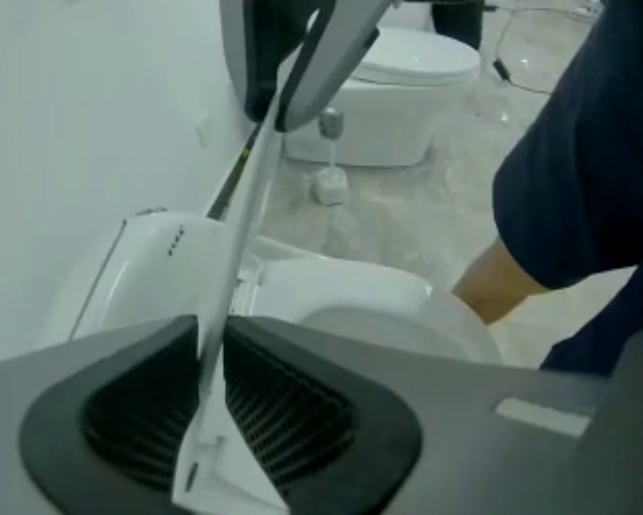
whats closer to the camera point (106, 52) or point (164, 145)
Point (106, 52).
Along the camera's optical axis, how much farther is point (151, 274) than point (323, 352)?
27.8 cm.
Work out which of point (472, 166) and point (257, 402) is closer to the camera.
Point (257, 402).
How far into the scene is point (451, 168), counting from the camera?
127.0 cm.
